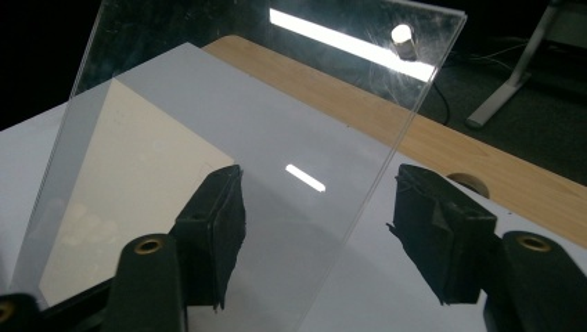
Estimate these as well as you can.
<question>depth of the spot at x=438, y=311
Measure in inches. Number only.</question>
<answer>9.6</answer>
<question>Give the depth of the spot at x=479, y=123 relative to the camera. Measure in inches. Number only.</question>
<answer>48.9</answer>
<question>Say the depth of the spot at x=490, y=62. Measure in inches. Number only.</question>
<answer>61.5</answer>
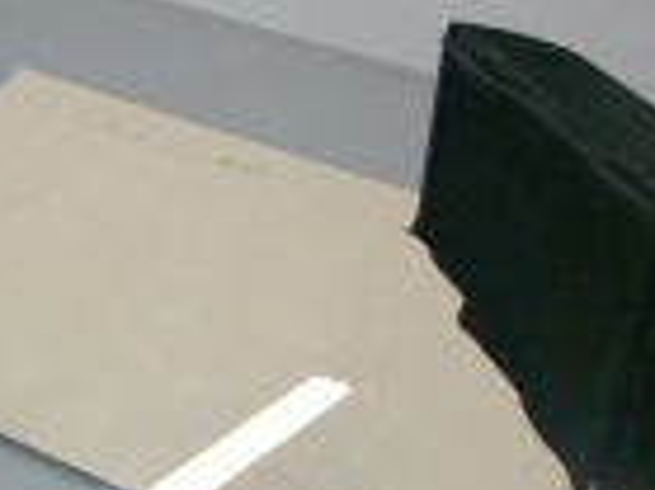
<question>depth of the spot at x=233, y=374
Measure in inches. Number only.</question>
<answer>9.8</answer>
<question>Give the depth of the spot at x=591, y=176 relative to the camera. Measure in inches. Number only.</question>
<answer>3.5</answer>
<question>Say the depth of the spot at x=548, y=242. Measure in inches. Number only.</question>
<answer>3.7</answer>
